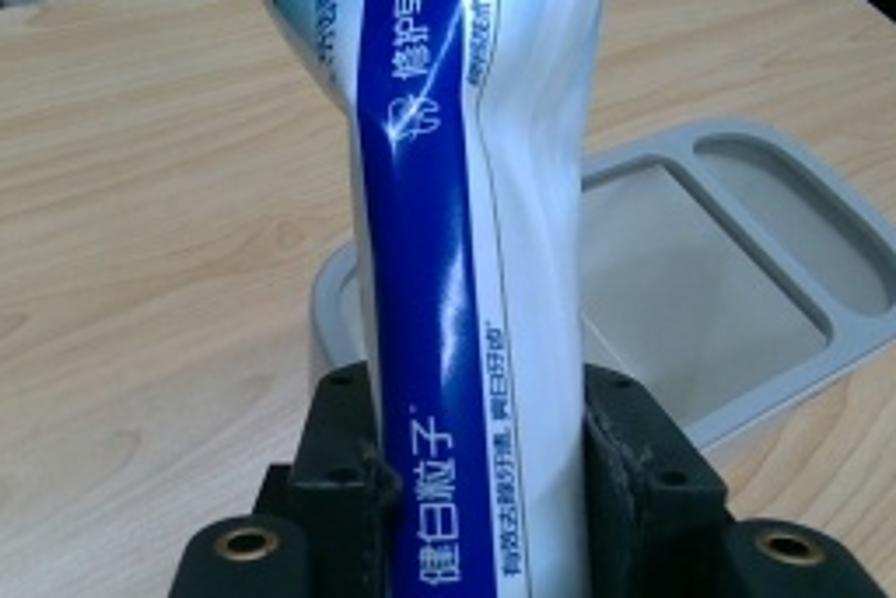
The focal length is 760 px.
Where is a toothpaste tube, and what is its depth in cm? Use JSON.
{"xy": [442, 43], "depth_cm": 8.2}
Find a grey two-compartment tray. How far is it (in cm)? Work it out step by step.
Location: (750, 278)
Edge pixels: (594, 158), (831, 377)
Size in pixels = sqrt((831 - 594)**2 + (377 - 158)**2) = 323 px
True size ~ 7.7 cm
Distance from the camera = focal length * true size / size in pixels = 760 * 7.7 / 323 = 18.1 cm
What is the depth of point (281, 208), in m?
0.32
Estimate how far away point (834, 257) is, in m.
0.20
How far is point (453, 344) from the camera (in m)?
0.08
